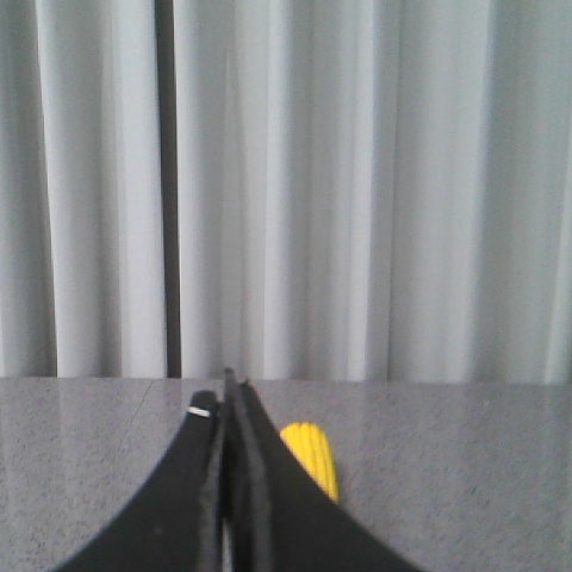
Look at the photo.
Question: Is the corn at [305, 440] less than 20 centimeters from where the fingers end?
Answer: No.

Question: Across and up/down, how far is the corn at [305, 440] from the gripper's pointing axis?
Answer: 7.4 centimeters to the right, 24.9 centimeters down.

